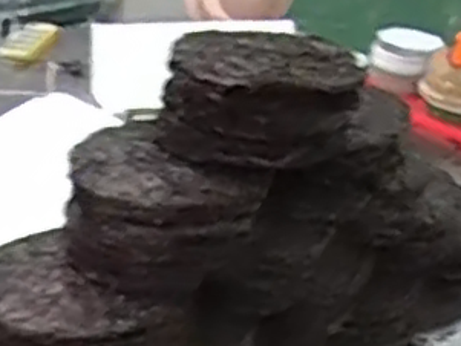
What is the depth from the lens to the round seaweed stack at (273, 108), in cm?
99.9
